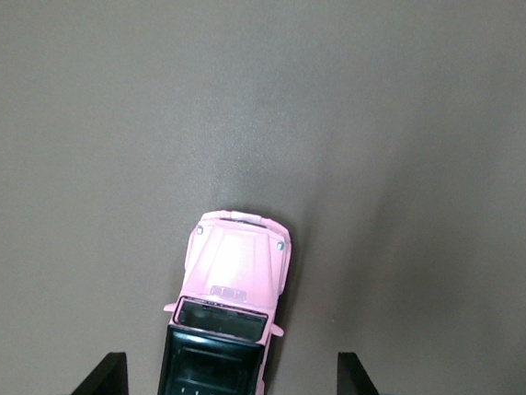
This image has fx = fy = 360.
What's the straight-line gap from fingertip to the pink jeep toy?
0.7 inches
